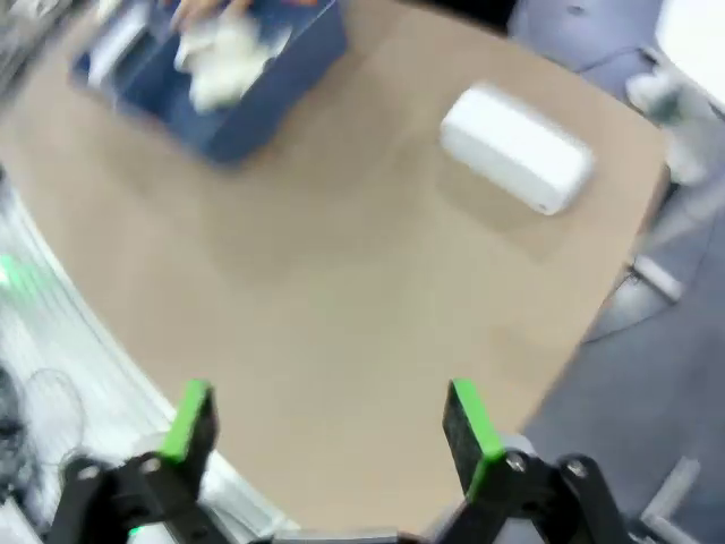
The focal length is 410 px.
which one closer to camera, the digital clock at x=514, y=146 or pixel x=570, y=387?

The digital clock at x=514, y=146

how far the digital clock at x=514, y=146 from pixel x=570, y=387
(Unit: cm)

95.7cm

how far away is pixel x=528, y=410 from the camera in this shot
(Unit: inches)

14.0in

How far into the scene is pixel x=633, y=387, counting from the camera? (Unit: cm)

100.9cm

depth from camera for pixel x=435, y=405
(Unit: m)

0.370m

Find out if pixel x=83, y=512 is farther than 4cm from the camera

Yes

